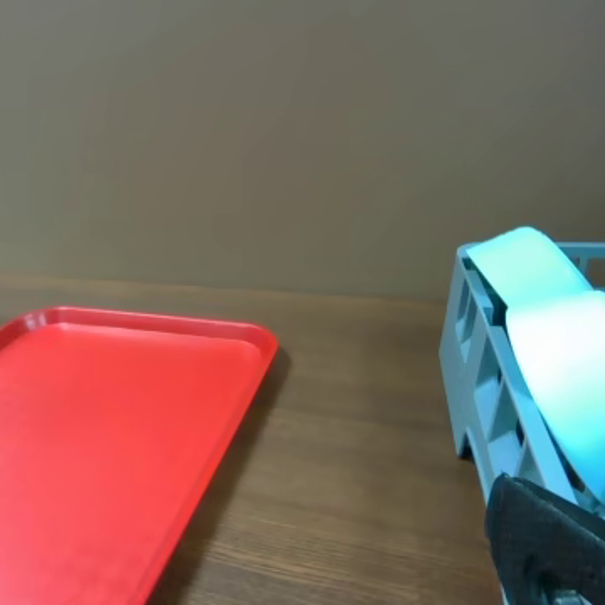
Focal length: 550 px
Input: Looking at the gripper, is the red tray at pixel (83, 410) off to its left or its right?
Output: left
Input: Along the approach axis only, how far from the fingertips to the red tray at pixel (83, 410), in mm?
Output: 303
